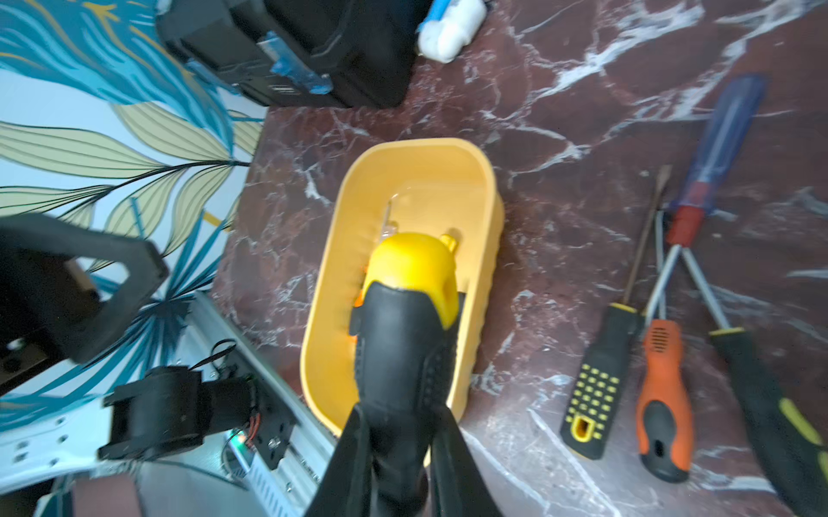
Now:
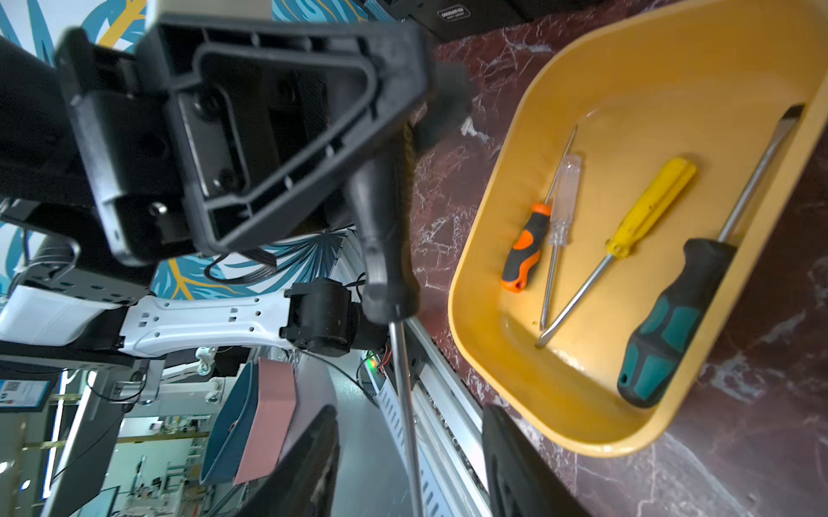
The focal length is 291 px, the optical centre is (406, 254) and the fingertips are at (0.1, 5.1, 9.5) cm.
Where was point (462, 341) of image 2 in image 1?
[317, 404]
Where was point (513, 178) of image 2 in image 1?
[345, 248]
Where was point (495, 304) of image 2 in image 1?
[346, 356]
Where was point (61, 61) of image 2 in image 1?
out of view
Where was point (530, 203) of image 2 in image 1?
[362, 264]
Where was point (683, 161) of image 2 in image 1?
[448, 237]
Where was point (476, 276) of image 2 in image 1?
[325, 334]
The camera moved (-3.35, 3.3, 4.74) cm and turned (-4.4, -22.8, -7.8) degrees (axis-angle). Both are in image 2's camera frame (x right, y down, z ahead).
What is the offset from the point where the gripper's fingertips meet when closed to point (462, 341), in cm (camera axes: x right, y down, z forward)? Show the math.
Same point in image 1: (317, 404)
Lens distortion: small
Corrected for the turn = (317, 404) rotated by (4.4, 22.8, 7.8) degrees = (420, 365)
Shift in x = 420 − 462 = -42 px
Pixels from centre = 420 − 406 = 14 px
Depth = (focal length × move right − pixels from centre × move ahead) / shift = (291 × (-3.35) − 14 × 4.74) / (-42) = (-974.85 − 66.36) / (-42) = -1041.21 / (-42) = 24.8 cm
Right of the camera ≈ 4.7 cm
Down from the camera ≈ 6.9 cm
Offset = (right, down, depth) − fingertips = (4.7, 6.9, 24.8) − (0.1, 5.1, 9.5) = (4.6, 1.8, 15.3) cm
Would the fingertips close on that exact spot? no
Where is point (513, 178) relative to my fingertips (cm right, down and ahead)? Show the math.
Same point in image 1: (345, 248)
Lens distortion: small
Corrected for the turn = (345, 248) rotated by (4.4, 22.8, 7.8) degrees = (465, 225)
Shift in x = 465 − 513 = -48 px
Pixels from centre = 465 − 406 = 59 px
Depth = (focal length × move right − pixels from centre × move ahead) / shift = (291 × (-3.35) − 59 × 4.74) / (-48) = (-974.85 − 279.66) / (-48) = -1254.51 / (-48) = 26.1 cm
Right of the camera ≈ 9.6 cm
Down from the camera ≈ -6.4 cm
Offset = (right, down, depth) − fingertips = (9.6, -6.4, 26.1) − (0.1, 5.1, 9.5) = (9.5, -11.5, 16.6) cm
Would the fingertips close on that exact spot? no
